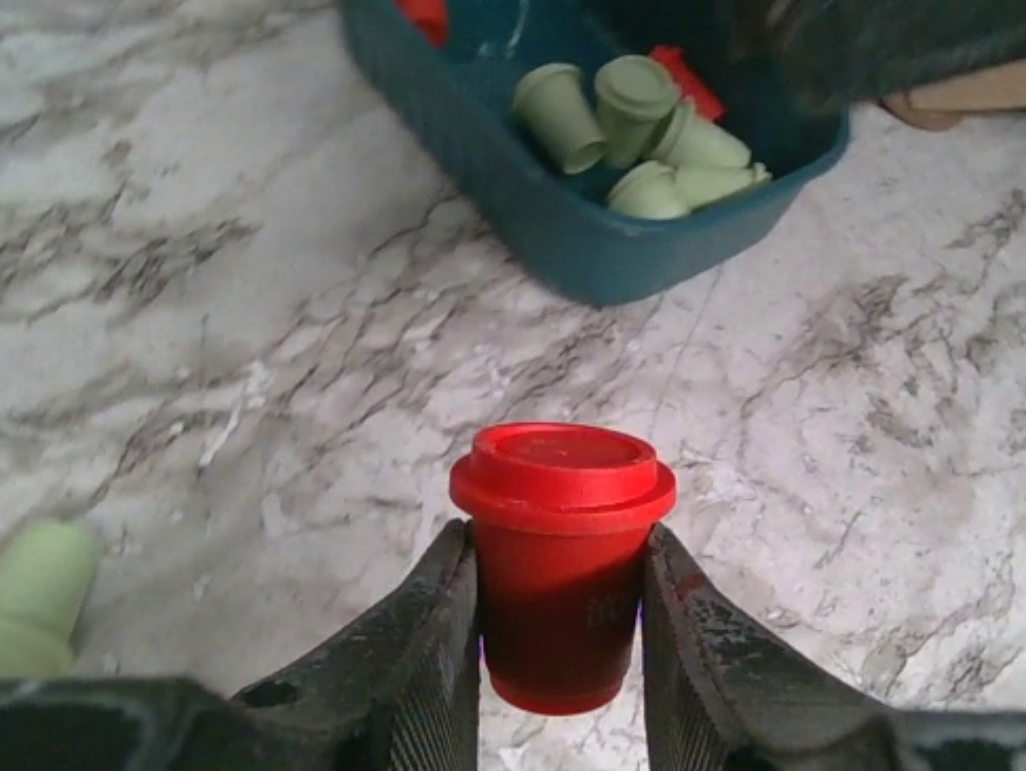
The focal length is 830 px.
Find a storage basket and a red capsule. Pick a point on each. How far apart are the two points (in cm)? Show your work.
Storage basket: at (535, 229), depth ≈ 33.3 cm
Red capsule: at (560, 567), depth ≈ 12.4 cm
Gap in the image plane ≈ 10.5 cm
Depth gap = 33.3 − 12.4 = 20.9 cm
Distance = √(gap in the image plane² + depth gap²) = √(10.5² + 20.9²) = 23.4 cm
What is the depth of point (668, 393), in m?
0.347
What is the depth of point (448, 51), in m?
0.416
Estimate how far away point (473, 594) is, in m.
0.120
